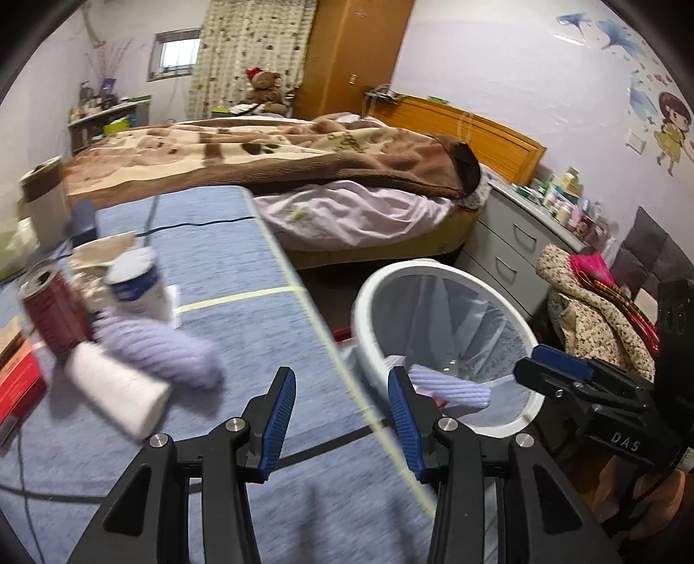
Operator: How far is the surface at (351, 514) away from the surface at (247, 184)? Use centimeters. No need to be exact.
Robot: approximately 59 centimeters
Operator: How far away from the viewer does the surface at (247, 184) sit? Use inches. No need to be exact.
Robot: approximately 20 inches
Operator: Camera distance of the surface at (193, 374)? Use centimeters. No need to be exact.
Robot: approximately 15 centimeters
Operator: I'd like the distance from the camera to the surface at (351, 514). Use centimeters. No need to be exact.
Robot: approximately 13 centimeters
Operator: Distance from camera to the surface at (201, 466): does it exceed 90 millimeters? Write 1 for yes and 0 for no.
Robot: 0
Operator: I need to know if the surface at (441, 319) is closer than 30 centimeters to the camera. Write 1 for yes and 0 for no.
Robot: 0
